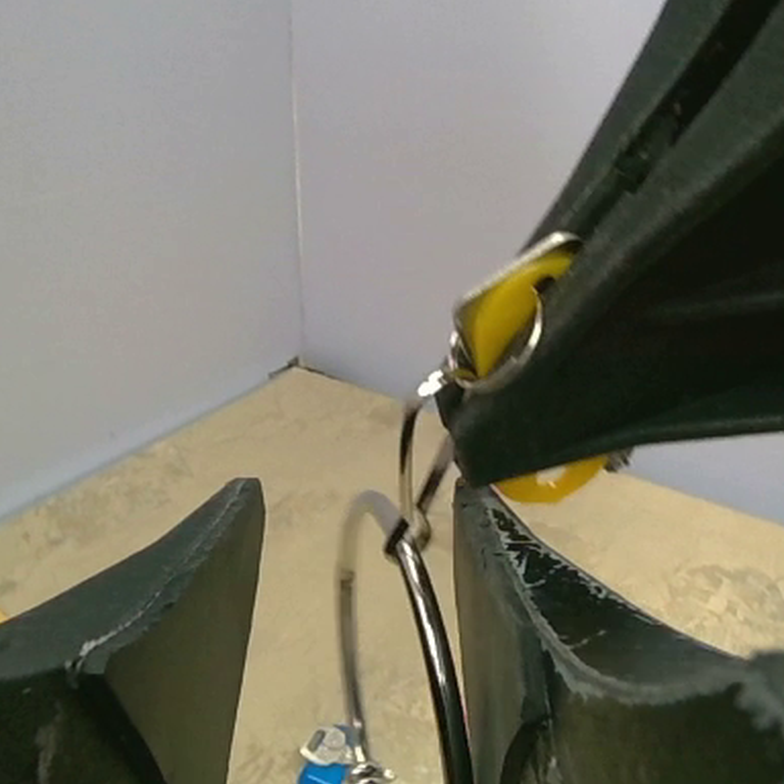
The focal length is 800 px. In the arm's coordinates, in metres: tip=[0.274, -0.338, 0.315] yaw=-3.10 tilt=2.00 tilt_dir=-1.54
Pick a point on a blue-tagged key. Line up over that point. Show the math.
Blue-tagged key: at (321, 780)
Spot straight below the gripper: below the picture
Error right in the picture ≈ -0.033 m
Error up in the picture ≈ 0.176 m
Picture right, in the arm's axes = (cos(yaw), sin(yaw)) = (cos(-3.10), sin(-3.10)) = (-0.999, -0.042)
Picture up, in the arm's axes = (-sin(yaw), cos(yaw)) = (0.042, -0.999)
Move = error right × picture right + error up × picture up = -0.033 × (-0.999, -0.042) + 0.176 × (0.042, -0.999) = (0.040, -0.174) m
Goal = tip + move = (0.274, -0.338) + (0.040, -0.174) = (0.314, -0.512) m
Distance to move = √(0.040² + (-0.174)²) = 0.179 m
Lined up to begin with (within 0.02 m)? 0.179 ≥ 0.02, so no
